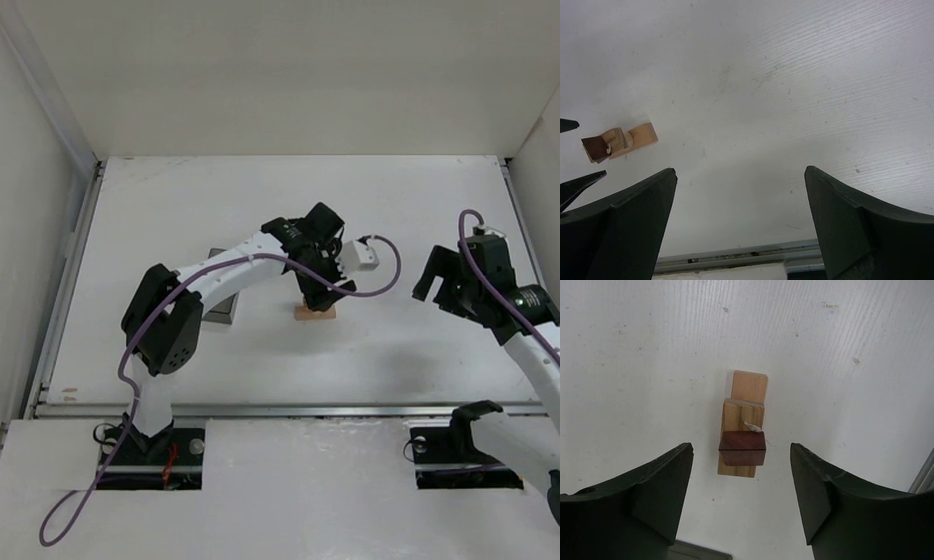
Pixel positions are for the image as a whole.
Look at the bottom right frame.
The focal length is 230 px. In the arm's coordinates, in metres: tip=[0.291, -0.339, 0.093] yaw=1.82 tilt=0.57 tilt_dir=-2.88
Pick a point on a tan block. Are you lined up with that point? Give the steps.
Tan block: at (742, 415)
Going straight down, the gripper lands at: (739, 447)
Offset right in the image ≈ 0.001 m
Offset up in the image ≈ 0.017 m
Image right, in the arm's axes = (cos(yaw), sin(yaw)) = (cos(1.82), sin(1.82)) = (-0.247, 0.969)
Image up, in the arm's axes = (-sin(yaw), cos(yaw)) = (-0.969, -0.247)
Move = offset right * image right + offset up * image up = 0.001 * (-0.247, 0.969) + 0.017 * (-0.969, -0.247) = (-0.017, -0.003) m
Goal = tip + move = (0.291, -0.339) + (-0.017, -0.003) = (0.274, -0.342) m
Distance to move = sqrt((-0.017)^2 + (-0.003)^2) = 0.017 m
Lined up (within 0.02 m)? 0.017 < 0.02, so yes
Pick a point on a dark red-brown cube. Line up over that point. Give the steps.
Dark red-brown cube: at (742, 448)
Going straight down, the gripper lands at: (739, 447)
Offset right in the image ≈ 0.002 m
Offset up in the image ≈ 0.000 m
Image right, in the arm's axes = (cos(yaw), sin(yaw)) = (cos(1.82), sin(1.82)) = (-0.247, 0.969)
Image up, in the arm's axes = (-sin(yaw), cos(yaw)) = (-0.969, -0.247)
Move = offset right * image right + offset up * image up = 0.002 * (-0.247, 0.969) + 0.000 * (-0.969, -0.247) = (0.000, 0.002) m
Goal = tip + move = (0.291, -0.339) + (0.000, 0.002) = (0.291, -0.337) m
Distance to move = sqrt(0.000^2 + 0.002^2) = 0.002 m
Already lined up (within 0.02 m)? 0.002 < 0.02, so yes
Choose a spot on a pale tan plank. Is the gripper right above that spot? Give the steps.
Pale tan plank: at (750, 386)
Going straight down, the gripper lands at: (739, 447)
Offset right in the image ≈ 0.007 m
Offset up in the image ≈ 0.030 m
Image right, in the arm's axes = (cos(yaw), sin(yaw)) = (cos(1.82), sin(1.82)) = (-0.247, 0.969)
Image up, in the arm's axes = (-sin(yaw), cos(yaw)) = (-0.969, -0.247)
Move = offset right * image right + offset up * image up = 0.007 * (-0.247, 0.969) + 0.030 * (-0.969, -0.247) = (-0.031, -0.001) m
Goal = tip + move = (0.291, -0.339) + (-0.031, -0.001) = (0.260, -0.340) m
Distance to move = sqrt((-0.031)^2 + (-0.001)^2) = 0.031 m
Lined up (within 0.02 m)? 0.031 >= 0.02, so no
